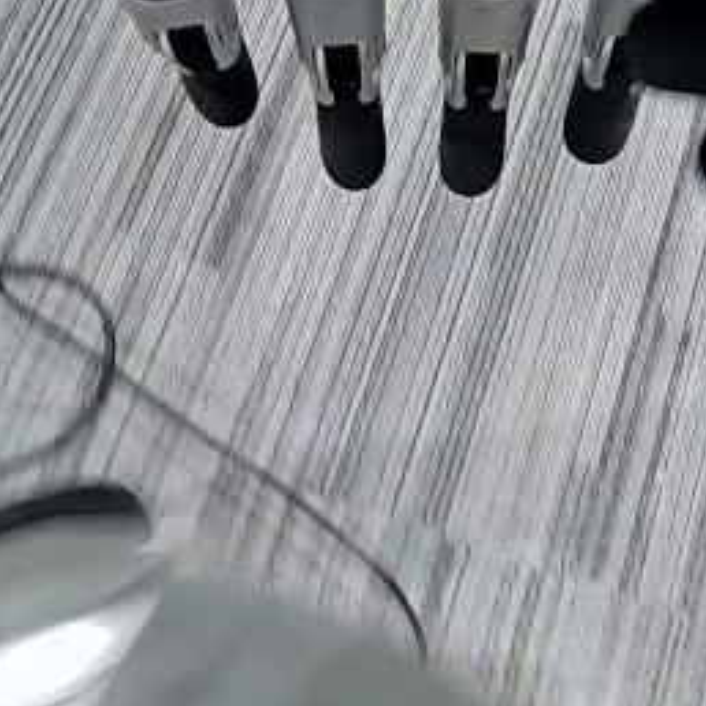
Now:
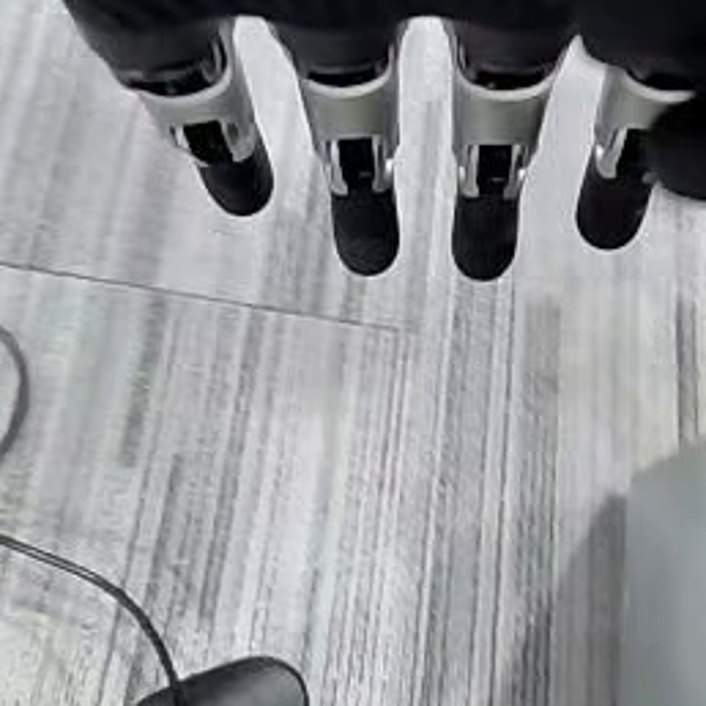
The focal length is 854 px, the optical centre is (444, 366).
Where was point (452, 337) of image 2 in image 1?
out of view
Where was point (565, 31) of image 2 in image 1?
on the gripper
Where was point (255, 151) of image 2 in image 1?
moved
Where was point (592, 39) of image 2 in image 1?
on the gripper
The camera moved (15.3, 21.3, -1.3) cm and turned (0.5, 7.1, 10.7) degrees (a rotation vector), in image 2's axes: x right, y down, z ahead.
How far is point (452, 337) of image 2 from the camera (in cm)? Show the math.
Match in image 1: out of view, so can't triangulate
Estimated depth ≈ 63.1 cm
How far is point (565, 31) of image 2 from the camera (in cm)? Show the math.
Match in image 1: it moves with the camera, so can't triangulate
Estimated depth ≈ 11.1 cm
